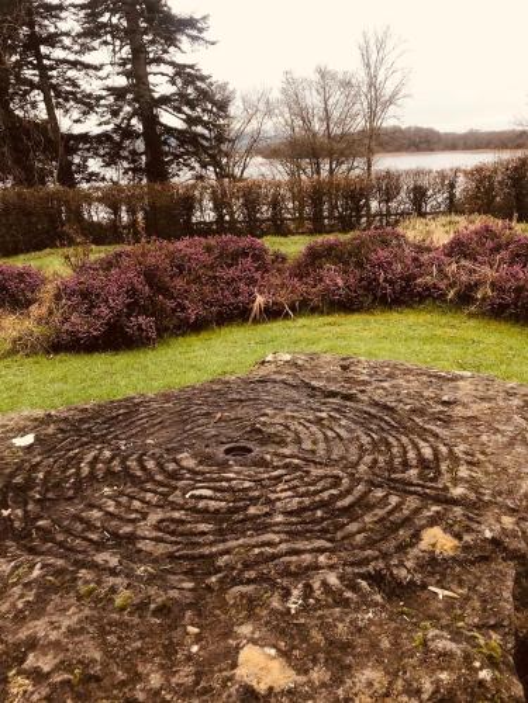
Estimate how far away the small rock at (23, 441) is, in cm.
400.4
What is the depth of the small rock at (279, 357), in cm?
580.1
